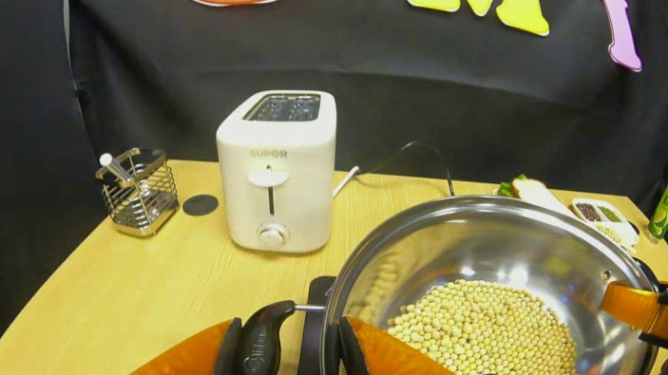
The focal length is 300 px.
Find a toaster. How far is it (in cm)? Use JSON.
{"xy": [278, 129], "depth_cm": 27.0}
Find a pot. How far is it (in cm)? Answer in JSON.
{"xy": [494, 238], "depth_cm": 20.7}
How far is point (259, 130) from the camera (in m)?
0.27
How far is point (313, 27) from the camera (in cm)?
48.2
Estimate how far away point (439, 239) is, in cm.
20.6
